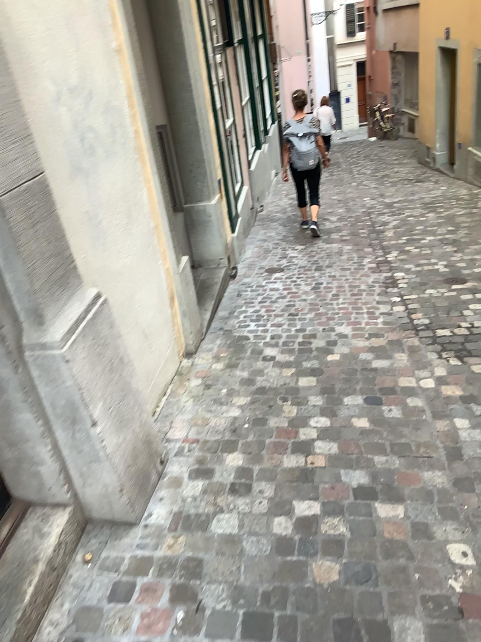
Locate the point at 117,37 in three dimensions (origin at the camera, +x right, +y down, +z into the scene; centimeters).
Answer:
(-55, -124, 239)

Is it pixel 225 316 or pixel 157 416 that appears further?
pixel 225 316

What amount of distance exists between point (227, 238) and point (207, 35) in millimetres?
1643

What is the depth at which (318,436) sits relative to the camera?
2438 mm

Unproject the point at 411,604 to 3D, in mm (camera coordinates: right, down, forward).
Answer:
(520, 879, 1616)

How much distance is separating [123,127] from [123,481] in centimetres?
157

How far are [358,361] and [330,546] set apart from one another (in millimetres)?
1426

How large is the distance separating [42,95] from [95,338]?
32.6 inches

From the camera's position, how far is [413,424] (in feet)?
8.13

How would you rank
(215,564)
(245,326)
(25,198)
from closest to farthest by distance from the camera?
1. (25,198)
2. (215,564)
3. (245,326)

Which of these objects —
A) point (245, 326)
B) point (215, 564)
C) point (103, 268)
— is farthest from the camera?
point (245, 326)

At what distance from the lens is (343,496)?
2.06 m

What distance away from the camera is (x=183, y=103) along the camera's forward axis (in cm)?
422

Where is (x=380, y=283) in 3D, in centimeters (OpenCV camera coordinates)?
(114, -25, 429)

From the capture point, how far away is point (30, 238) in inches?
64.4

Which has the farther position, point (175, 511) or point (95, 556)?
point (175, 511)

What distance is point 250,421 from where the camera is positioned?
2.60 meters

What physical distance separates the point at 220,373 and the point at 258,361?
0.84 feet

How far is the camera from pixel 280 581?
67.3 inches

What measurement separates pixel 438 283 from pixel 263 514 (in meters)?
2.80

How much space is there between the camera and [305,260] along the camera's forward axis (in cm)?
498

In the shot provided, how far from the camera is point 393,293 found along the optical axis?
4059 millimetres

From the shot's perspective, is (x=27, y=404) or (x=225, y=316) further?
(x=225, y=316)
